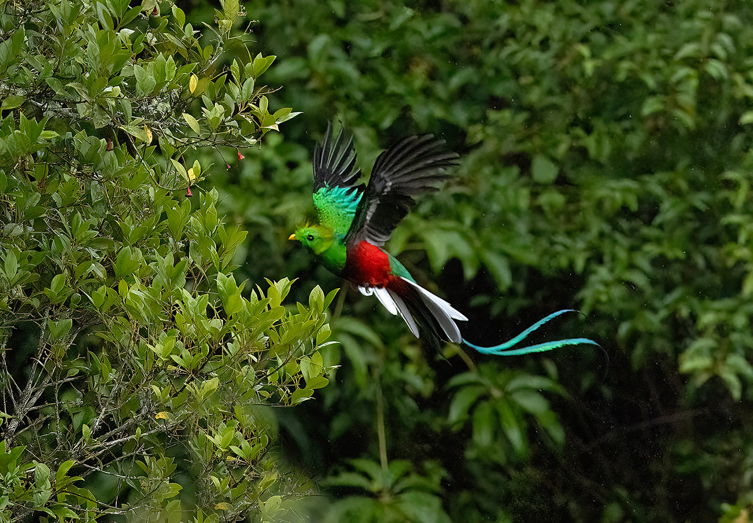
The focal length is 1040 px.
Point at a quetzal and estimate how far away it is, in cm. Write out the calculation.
Pixel: (375, 225)
Edges: (318, 144), (481, 352)
Apparent span = √((481 − 318)² + (352 − 144)²) = 264 px
True span ≈ 49.0 cm
Distance from the camera = focal length × true span / apparent span = 1040 × 49.0 / 264 = 193.0 cm
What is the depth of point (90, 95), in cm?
137.9
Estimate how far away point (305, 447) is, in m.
2.325
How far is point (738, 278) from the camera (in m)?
2.389
